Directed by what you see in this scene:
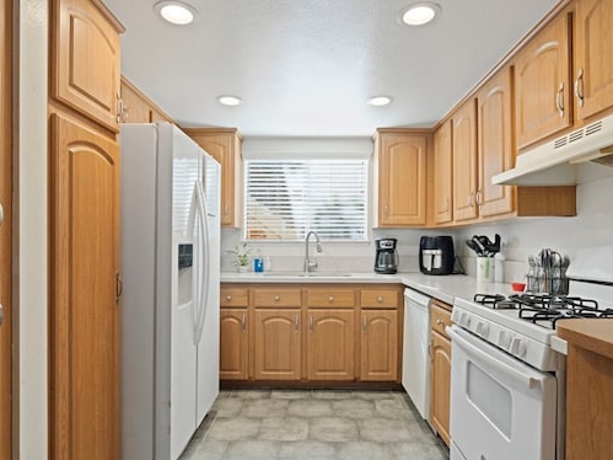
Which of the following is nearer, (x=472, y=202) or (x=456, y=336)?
(x=456, y=336)

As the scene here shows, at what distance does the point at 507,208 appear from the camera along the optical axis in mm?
2227

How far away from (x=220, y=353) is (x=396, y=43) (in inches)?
102

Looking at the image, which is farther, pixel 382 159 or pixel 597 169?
pixel 382 159

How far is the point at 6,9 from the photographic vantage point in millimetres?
1191

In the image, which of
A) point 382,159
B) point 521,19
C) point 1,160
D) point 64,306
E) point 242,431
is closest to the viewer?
point 1,160

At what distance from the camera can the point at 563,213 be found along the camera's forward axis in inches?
84.5

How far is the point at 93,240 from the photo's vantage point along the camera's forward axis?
169cm

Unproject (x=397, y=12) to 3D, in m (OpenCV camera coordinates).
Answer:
(0.40, -0.94, 1.83)

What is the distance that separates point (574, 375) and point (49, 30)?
6.23 feet

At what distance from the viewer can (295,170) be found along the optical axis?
4081 mm

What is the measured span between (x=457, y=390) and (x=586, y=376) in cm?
105

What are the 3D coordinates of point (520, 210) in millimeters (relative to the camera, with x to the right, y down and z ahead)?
(1108, -97, 2146)

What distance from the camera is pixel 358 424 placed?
271cm

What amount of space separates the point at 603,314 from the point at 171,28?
7.03 ft

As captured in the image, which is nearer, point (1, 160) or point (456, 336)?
point (1, 160)

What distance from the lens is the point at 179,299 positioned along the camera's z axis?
2172 mm

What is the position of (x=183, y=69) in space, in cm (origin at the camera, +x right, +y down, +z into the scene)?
(-71, -92, 243)

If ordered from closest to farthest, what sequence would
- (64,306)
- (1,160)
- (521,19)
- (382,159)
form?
(1,160)
(64,306)
(521,19)
(382,159)

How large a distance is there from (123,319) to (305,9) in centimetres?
163

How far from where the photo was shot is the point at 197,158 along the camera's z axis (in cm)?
236

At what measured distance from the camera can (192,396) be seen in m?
2.30

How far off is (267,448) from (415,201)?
234cm
